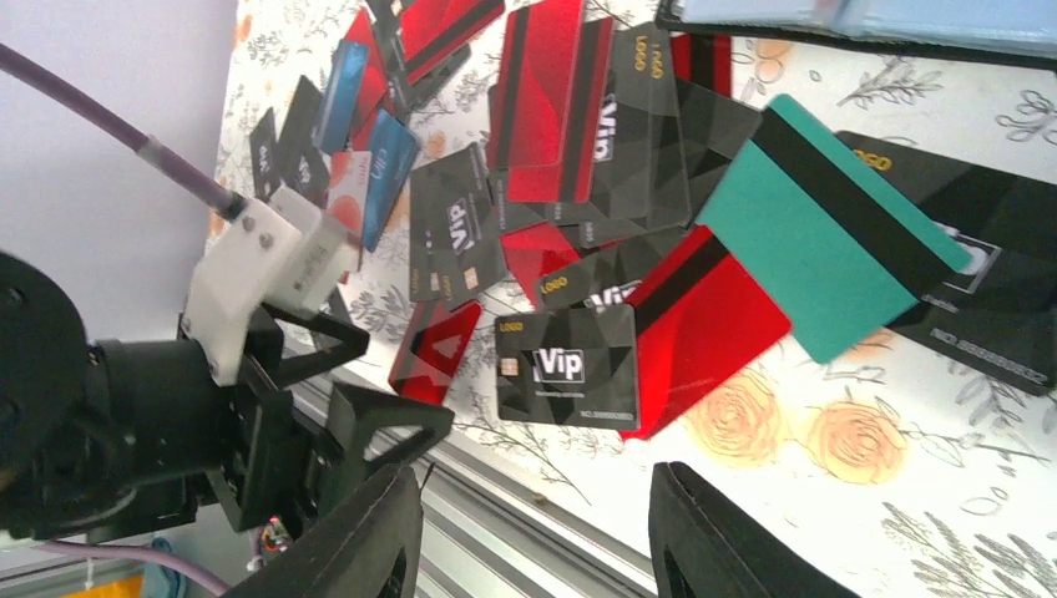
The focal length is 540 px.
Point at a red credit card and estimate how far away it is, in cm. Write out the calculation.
Pixel: (709, 320)
Endpoints: (631, 294), (714, 388)
Size in pixels = sqrt((714 - 631)^2 + (388 - 294)^2) = 125 px
Actual size ≈ 5.2 cm
Depth = focal length * actual size / size in pixels = 540 * 5.2 / 125 = 22.5 cm
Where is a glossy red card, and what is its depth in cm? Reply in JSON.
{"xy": [541, 40], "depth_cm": 27.4}
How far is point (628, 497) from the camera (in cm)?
22.7
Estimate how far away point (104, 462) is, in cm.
18.5
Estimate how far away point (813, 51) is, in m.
0.19
